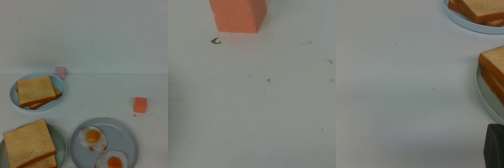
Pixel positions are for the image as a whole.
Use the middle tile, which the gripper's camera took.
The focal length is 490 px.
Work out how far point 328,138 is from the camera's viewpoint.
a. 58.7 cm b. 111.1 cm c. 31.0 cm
c.
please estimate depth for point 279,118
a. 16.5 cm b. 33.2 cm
b.
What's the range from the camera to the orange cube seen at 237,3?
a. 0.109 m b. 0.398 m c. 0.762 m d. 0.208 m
b.
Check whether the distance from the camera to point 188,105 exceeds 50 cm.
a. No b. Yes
a.
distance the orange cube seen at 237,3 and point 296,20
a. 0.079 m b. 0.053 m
b.
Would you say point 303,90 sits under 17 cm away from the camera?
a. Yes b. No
b.
